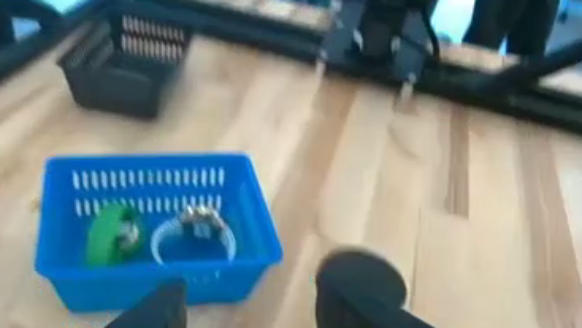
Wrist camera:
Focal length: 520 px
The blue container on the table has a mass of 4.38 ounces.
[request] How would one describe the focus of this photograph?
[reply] Blurry and soft
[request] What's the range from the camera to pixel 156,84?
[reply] 0.485 m or so.
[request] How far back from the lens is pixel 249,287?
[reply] Approximately 0.344 m.
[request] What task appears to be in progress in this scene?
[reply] Picking or sorting small items
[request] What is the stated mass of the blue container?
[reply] 4.38 ounces
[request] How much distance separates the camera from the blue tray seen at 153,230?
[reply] The blue tray seen at 153,230 sits about 0.393 m away.
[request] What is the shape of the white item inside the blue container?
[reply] The white item is shaped like a ring.
